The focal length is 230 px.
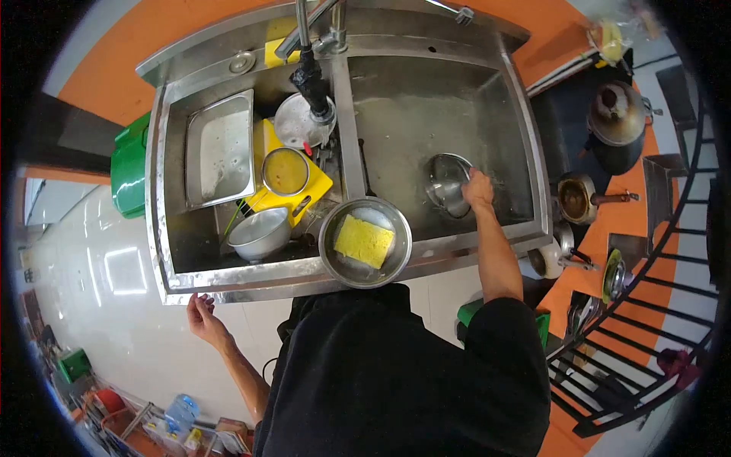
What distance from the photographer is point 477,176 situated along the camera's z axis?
1.730 feet

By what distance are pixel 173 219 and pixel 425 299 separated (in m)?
1.406

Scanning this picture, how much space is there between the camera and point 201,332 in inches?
14.01

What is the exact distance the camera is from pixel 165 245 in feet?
1.465

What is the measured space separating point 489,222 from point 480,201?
58mm

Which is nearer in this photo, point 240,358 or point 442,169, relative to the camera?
point 240,358

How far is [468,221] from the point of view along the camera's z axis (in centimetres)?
65.5

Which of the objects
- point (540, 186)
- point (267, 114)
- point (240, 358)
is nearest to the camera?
point (240, 358)

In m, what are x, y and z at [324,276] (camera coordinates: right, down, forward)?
(-0.099, 0.101, 0.501)

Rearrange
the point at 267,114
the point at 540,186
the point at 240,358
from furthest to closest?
the point at 267,114 → the point at 540,186 → the point at 240,358

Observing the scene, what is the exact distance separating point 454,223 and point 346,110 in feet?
1.407

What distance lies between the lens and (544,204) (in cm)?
57.6

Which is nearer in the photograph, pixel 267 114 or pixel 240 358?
pixel 240 358

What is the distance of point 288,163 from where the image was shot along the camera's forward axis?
2.194ft

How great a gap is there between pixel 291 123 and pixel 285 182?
0.625 feet

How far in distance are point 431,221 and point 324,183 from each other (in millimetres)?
340

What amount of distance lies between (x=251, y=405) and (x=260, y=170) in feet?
2.111

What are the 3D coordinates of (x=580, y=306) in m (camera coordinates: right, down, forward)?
(1.045, 0.373, 0.753)

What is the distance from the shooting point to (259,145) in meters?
0.678

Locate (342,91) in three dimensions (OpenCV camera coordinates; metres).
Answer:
(-0.067, -0.335, 0.489)

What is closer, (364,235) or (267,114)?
(364,235)

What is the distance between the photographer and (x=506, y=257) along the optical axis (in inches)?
15.39

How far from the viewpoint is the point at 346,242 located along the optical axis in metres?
0.489
